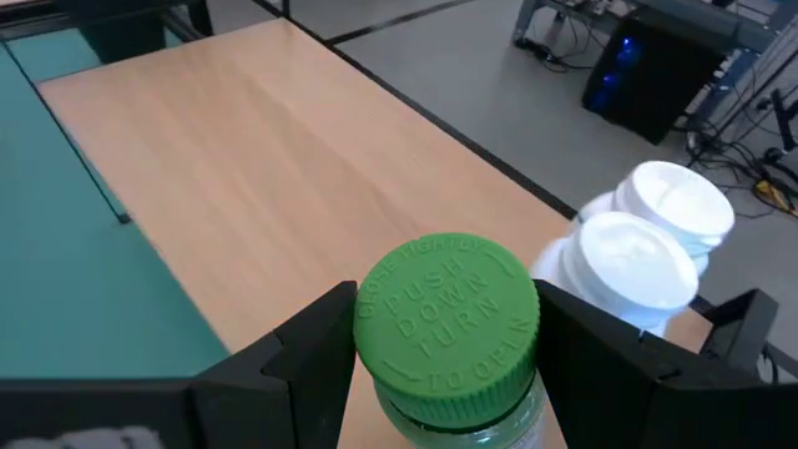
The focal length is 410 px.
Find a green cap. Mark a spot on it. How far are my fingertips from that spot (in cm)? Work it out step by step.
Where the fingertips would meet: at (441, 295), depth: about 10.9 cm
Green cap: at (445, 327), depth: about 8.3 cm
Ahead = object depth - fingertip depth = 8.3 - 10.9 = -2.6 cm
Right of the fingertips: about -0.2 cm
Down from the fingertips: about 0.2 cm
Straight-line distance = sqrt(ahead^2 + right^2 + down^2) = sqrt((-2.6)^2 + (-0.2)^2 + 0.2^2) = 2.6 cm
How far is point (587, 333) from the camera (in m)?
0.075
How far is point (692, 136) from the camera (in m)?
2.160
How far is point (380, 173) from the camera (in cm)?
25.5
